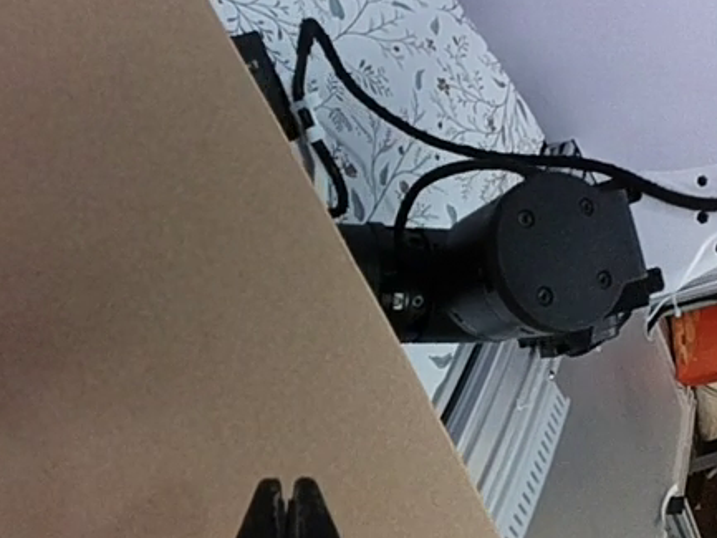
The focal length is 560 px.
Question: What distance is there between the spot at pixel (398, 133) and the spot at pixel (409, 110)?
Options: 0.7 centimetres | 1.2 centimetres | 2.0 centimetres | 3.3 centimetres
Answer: 3.3 centimetres

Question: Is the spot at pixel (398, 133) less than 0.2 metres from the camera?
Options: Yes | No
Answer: No

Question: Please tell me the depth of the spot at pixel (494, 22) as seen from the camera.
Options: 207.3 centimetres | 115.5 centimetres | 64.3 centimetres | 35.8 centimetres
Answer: 64.3 centimetres

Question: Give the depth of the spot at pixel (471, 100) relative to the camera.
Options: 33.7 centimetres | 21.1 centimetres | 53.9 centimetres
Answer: 53.9 centimetres

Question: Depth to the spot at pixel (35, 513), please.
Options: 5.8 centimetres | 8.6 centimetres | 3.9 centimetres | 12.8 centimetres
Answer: 12.8 centimetres

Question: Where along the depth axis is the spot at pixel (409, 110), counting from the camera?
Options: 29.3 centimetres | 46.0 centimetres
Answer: 46.0 centimetres

